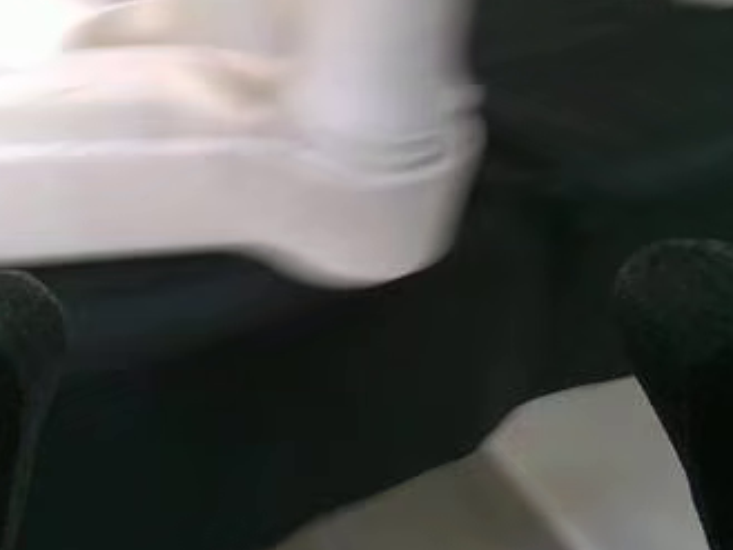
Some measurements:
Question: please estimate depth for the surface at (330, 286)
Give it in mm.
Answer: 269 millimetres

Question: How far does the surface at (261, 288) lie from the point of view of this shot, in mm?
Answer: 257 millimetres

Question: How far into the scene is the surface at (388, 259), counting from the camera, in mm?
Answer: 270 millimetres

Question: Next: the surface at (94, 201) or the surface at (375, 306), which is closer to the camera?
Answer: The surface at (94, 201)

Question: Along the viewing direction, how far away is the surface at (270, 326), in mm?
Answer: 264 millimetres

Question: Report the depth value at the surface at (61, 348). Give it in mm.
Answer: 98 millimetres

